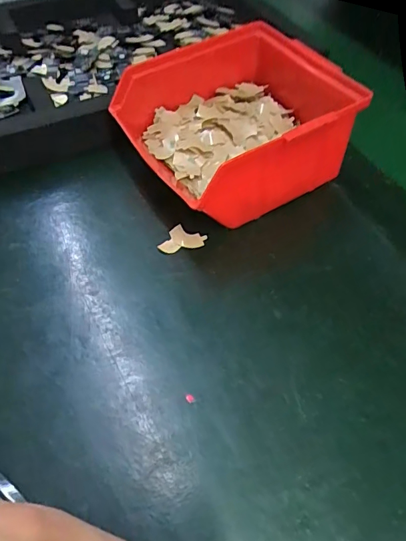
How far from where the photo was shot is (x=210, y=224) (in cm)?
28.8

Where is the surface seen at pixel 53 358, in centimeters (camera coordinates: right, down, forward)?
(-8.2, 4.8, 23.4)

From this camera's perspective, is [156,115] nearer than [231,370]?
No

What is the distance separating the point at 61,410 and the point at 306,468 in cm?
12.3

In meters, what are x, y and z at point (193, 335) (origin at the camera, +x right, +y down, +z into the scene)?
(-0.005, 0.037, 0.244)

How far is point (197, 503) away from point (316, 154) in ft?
0.666

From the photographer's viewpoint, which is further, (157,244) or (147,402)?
(157,244)

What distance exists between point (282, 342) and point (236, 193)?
0.091 meters

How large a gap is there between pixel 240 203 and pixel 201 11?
24.3 centimetres

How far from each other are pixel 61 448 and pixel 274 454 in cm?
10.2

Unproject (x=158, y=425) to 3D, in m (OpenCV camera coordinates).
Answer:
(-0.022, 0.077, 0.213)

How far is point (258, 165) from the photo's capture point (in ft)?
0.808

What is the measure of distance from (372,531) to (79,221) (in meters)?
0.239

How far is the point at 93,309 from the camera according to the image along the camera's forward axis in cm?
25.3

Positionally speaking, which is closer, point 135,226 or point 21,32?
point 135,226

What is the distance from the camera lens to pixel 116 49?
0.382 meters

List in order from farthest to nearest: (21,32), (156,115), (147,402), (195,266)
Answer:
1. (21,32)
2. (156,115)
3. (195,266)
4. (147,402)

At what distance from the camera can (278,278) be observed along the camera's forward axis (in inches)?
10.53

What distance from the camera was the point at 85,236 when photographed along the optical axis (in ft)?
0.926

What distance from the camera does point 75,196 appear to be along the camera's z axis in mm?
308

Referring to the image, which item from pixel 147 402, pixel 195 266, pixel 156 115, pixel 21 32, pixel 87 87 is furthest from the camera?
pixel 21 32

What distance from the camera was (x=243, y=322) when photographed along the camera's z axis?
247mm

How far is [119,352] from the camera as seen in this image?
0.777 ft
